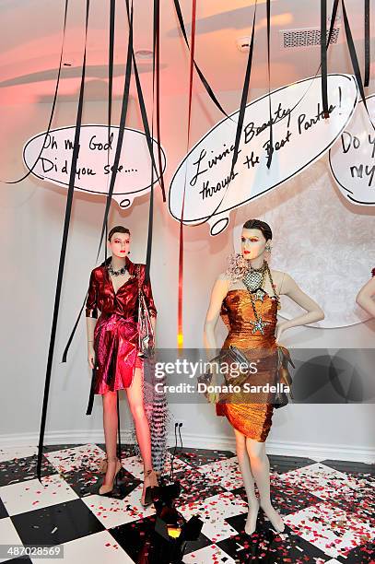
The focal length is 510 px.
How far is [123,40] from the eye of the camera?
2508 mm

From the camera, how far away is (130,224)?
3381 mm

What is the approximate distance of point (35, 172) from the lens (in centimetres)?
297

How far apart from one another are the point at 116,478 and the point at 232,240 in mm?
1586

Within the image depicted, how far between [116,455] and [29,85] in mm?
2288

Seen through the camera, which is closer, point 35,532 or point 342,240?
point 35,532

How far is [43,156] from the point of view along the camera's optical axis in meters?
2.95

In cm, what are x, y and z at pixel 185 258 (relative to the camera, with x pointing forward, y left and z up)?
(331, 1, 15)

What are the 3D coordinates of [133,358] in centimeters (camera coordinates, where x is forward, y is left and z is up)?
(262, 28, -39)

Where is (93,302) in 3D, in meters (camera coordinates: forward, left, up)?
(2.68, 0.50, -0.11)

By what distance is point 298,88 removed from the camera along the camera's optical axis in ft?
7.44

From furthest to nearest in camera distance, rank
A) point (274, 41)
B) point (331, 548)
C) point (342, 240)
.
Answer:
point (342, 240) → point (274, 41) → point (331, 548)

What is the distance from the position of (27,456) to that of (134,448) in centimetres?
68

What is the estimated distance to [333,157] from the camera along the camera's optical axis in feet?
8.61

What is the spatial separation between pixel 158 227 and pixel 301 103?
4.43 ft

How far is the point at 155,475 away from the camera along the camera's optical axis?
8.73 feet

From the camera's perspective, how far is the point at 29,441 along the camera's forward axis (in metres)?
3.40

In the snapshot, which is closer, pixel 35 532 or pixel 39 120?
pixel 35 532

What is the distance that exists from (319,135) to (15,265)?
2.16 meters

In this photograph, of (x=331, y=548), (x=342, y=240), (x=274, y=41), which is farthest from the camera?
(x=342, y=240)

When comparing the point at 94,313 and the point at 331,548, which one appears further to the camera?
the point at 94,313

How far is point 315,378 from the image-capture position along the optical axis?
3121mm

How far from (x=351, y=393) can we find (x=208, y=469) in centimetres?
98
